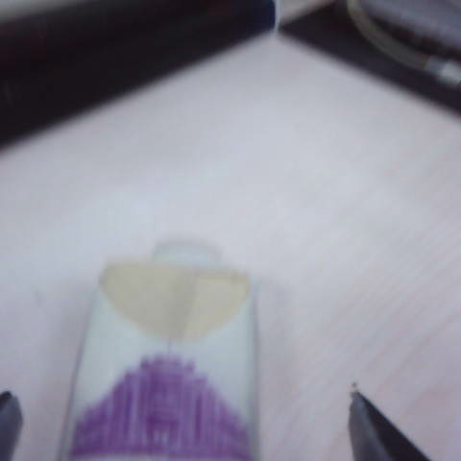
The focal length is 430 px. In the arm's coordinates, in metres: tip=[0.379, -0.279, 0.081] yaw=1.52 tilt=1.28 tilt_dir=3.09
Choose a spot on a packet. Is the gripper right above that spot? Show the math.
Packet: at (165, 384)
Spot straight below the gripper: (182, 435)
Gap right in the image ≈ -0.006 m
Gap up in the image ≈ 0.013 m
Image right, in the arm's axes = (cos(yaw), sin(yaw)) = (cos(1.52), sin(1.52)) = (0.051, 0.999)
Image up, in the arm's axes = (-sin(yaw), cos(yaw)) = (-0.999, 0.051)
Move = gap right × image right + gap up × image up = -0.006 × (0.051, 0.999) + 0.013 × (-0.999, 0.051) = (-0.013, -0.005) m
Goal = tip + move = (0.379, -0.279) + (-0.013, -0.005) = (0.366, -0.284) m
Length of the move = √((-0.013)² + (-0.005)²) = 0.014 m
Lined up (within 0.02 m)? 0.014 < 0.02, so yes
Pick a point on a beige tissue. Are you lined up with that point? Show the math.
Beige tissue: at (173, 300)
Spot straight below the gripper: (182, 435)
Gap right in the image ≈ -0.006 m
Gap up in the image ≈ 0.039 m
Image right, in the arm's axes = (cos(yaw), sin(yaw)) = (cos(1.52), sin(1.52)) = (0.051, 0.999)
Image up, in the arm's axes = (-sin(yaw), cos(yaw)) = (-0.999, 0.051)
Move = gap right × image right + gap up × image up = -0.006 × (0.051, 0.999) + 0.039 × (-0.999, 0.051) = (-0.039, -0.004) m
Goal = tip + move = (0.379, -0.279) + (-0.039, -0.004) = (0.340, -0.283) m
Length of the move = √((-0.039)² + (-0.004)²) = 0.039 m
Lined up (within 0.02 m)? 0.039 ≥ 0.02, so no
